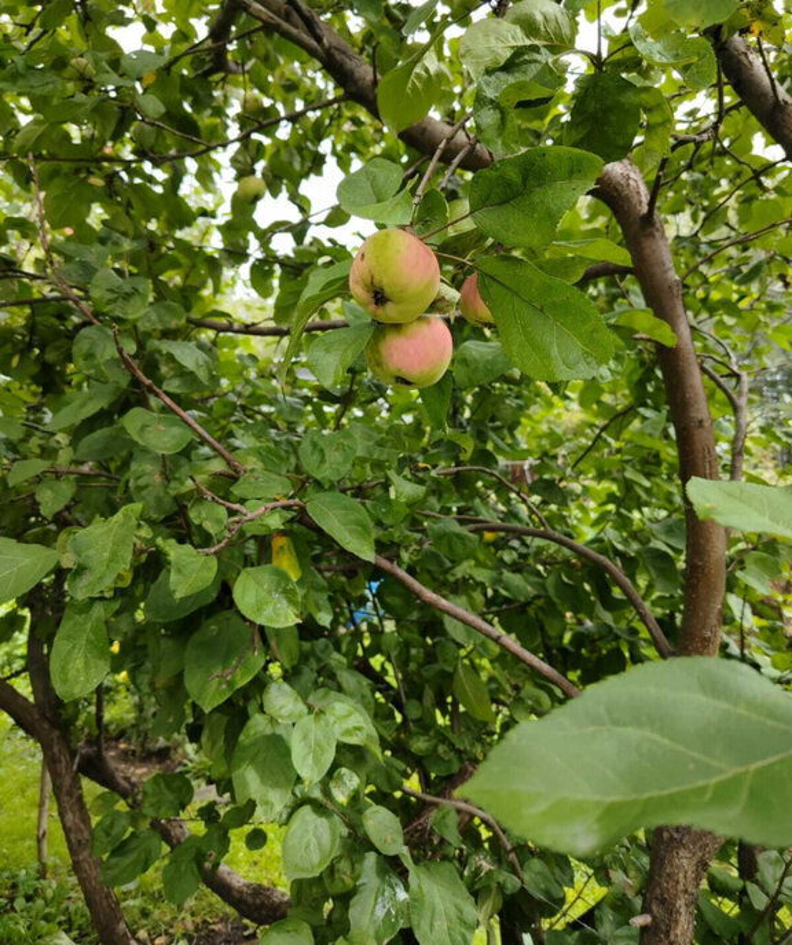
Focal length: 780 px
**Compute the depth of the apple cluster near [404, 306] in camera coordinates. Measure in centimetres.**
The camera is 52.5cm from the apple cluster near [404, 306].

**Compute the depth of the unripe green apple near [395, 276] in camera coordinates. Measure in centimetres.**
The camera is 49.1cm from the unripe green apple near [395, 276].

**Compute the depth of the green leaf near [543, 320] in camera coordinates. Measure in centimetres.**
The camera is 48.6cm from the green leaf near [543, 320].

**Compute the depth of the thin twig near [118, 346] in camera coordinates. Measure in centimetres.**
The camera is 75.9cm from the thin twig near [118, 346].

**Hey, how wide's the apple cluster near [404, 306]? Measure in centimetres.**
Probably around 7.4cm.

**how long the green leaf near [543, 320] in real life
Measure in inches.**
Somewhere around 3.9in.

